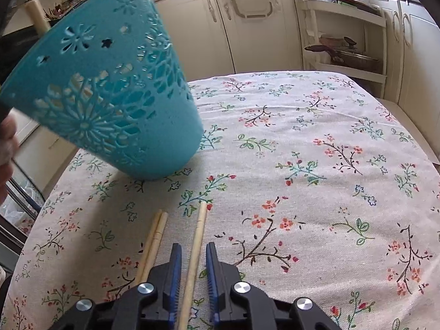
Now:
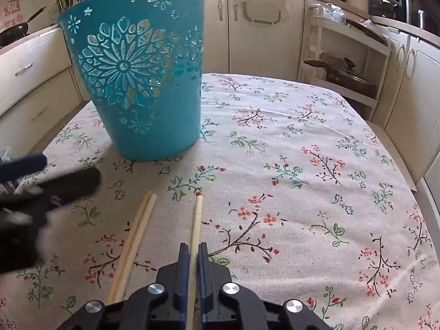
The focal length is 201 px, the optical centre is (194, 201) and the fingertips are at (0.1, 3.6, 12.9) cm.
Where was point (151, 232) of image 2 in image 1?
[164, 251]
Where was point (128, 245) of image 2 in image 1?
[142, 267]
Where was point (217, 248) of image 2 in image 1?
[231, 261]
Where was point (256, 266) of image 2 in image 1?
[274, 277]
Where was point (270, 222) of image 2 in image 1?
[287, 228]
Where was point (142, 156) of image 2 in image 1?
[150, 175]
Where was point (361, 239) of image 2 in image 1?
[387, 231]
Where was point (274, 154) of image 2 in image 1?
[285, 151]
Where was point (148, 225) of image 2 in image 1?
[160, 245]
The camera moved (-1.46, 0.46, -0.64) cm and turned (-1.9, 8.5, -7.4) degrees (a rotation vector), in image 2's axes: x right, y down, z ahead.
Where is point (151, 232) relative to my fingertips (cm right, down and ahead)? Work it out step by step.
Same point in image 1: (164, 251)
Lens distortion: small
Corrected for the turn = (164, 251) rotated by (1.9, -8.5, 7.4) degrees = (127, 239)
Shift in x = 127 − 151 = -24 px
Pixels from centre = 127 − 194 = -67 px
Depth = (focal length × move right − pixels from centre × move ahead) / shift = (201 × (-1.46) − (-67) × (-0.64)) / (-24) = (-293.46 − 42.88) / (-24) = -336.34 / (-24) = 14.0 cm
Right of the camera = (x − centre x) × depth / focal length = (151 − 194) × 14.0 / 201 = -3.0 cm
Down from the camera = (y − centre y) × depth / focal length = (232 − 201) × 14.0 / 201 = 2.2 cm
From the fingertips = (right, down, depth) − fingertips = (-3.0, 2.2, 14.0) − (0.1, 3.6, 12.9) = (-3.1, -1.4, 1.1) cm
Would the fingertips close on that exact spot? maybe
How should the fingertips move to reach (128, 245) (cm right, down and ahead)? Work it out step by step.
Same point in image 1: (142, 267)
Lens distortion: small
Corrected for the turn = (142, 267) rotated by (1.9, -8.5, 7.4) degrees = (101, 254)
Shift in x = 101 − 128 = -27 px
Pixels from centre = 101 − 194 = -93 px
Depth = (focal length × move right − pixels from centre × move ahead) / shift = (201 × (-1.46) − (-93) × (-0.64)) / (-27) = (-293.46 − 59.52) / (-27) = -352.98 / (-27) = 13.1 cm
Right of the camera ≈ -4.5 cm
Down from the camera ≈ 3.0 cm
From the fingertips = (right, down, depth) − fingertips = (-4.5, 3.0, 13.1) − (0.1, 3.6, 12.9) = (-4.6, -0.6, 0.2) cm
Would the fingertips close on that exact spot? maybe
